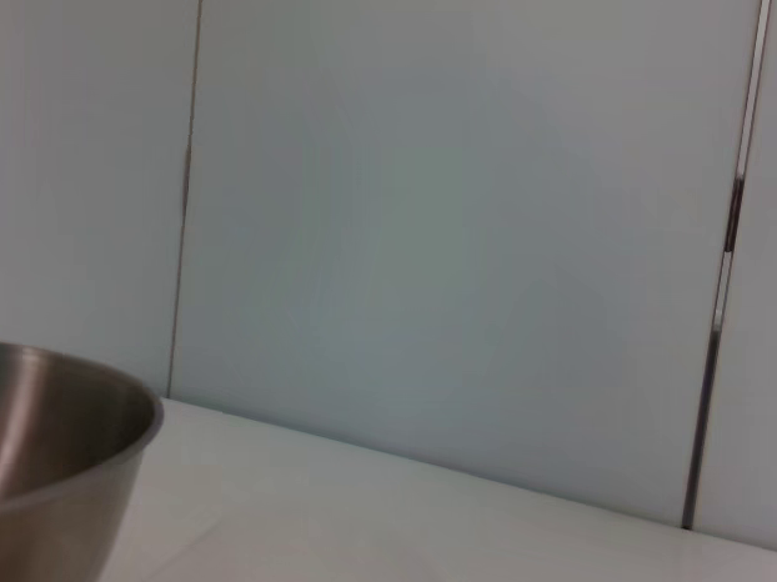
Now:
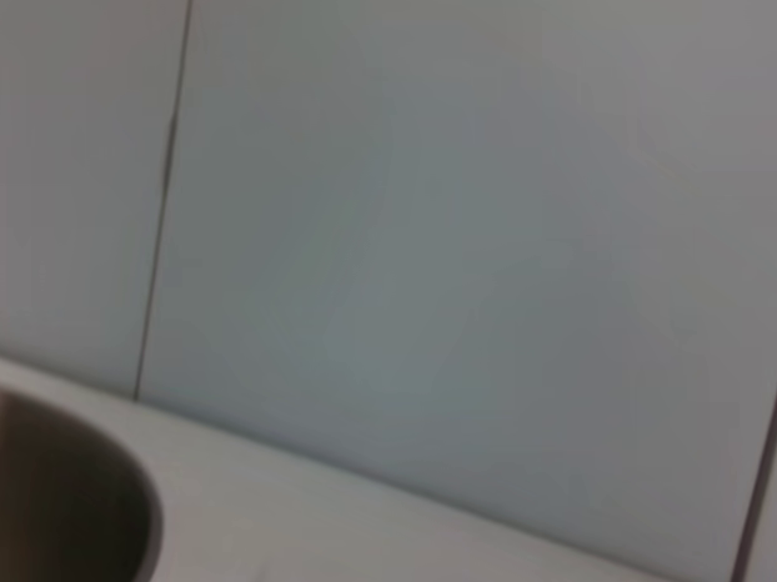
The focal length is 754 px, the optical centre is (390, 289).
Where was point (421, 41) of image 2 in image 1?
[399, 57]
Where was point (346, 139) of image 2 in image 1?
[341, 147]
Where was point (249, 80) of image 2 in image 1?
[255, 103]
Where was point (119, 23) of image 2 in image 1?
[143, 63]
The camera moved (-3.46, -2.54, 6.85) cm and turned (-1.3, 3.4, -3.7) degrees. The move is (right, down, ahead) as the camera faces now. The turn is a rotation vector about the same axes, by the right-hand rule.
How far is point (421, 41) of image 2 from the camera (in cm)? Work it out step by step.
Match in image 1: (399, 57)
Lens distortion: small
Without the rotation = (399, 57) rotated by (1.3, -3.4, 3.7) degrees = (370, 38)
Parallax in x = 370 - 421 = -51 px
Pixels from centre = 370 - 390 = -20 px
Depth = (focal length * move right - pixels from centre * move ahead) / parallax = (754 * (-3.46) - (-20) * 6.85) / (-51) = (-2608.84 - (-137)) / (-51) = -2471.84 / (-51) = 48.5 cm
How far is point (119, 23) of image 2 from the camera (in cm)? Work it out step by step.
Match in image 1: (143, 63)
Lens distortion: small
Without the rotation = (143, 63) rotated by (1.3, -3.4, 3.7) degrees = (107, 22)
Parallax in x = 107 - 119 = -12 px
Pixels from centre = 107 - 390 = -283 px
Depth = (focal length * move right - pixels from centre * move ahead) / parallax = (754 * (-3.46) - (-283) * 6.85) / (-12) = (-2608.84 - (-1938.55)) / (-12) = -670.29 / (-12) = 55.9 cm
